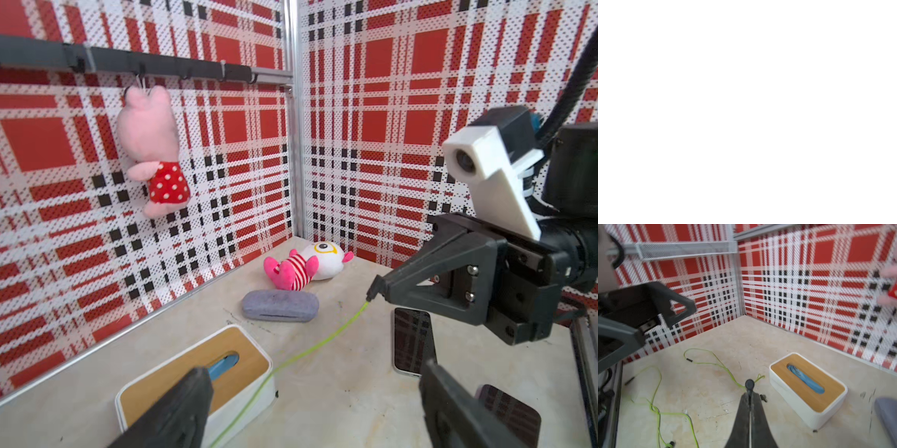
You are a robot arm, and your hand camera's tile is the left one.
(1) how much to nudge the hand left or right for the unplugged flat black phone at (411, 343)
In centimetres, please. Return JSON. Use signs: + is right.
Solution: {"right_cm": 17.6}
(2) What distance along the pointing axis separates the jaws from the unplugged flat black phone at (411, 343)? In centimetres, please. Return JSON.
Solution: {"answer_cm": 27.4}
